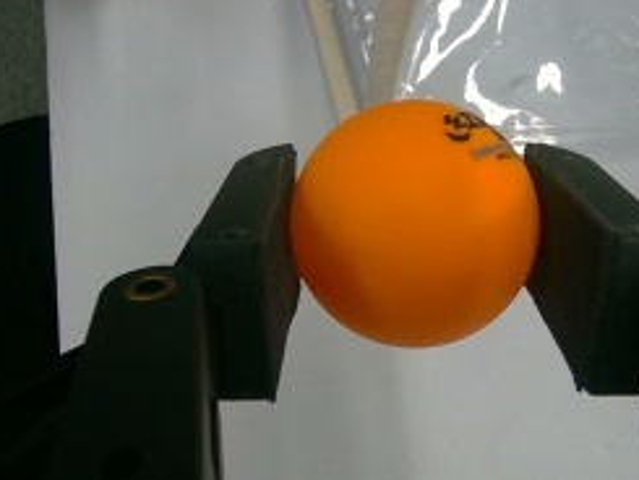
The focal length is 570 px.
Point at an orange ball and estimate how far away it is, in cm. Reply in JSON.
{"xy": [416, 225], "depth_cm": 8.9}
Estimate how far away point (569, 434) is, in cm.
24.6
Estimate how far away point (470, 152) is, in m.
0.094
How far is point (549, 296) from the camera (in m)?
0.096
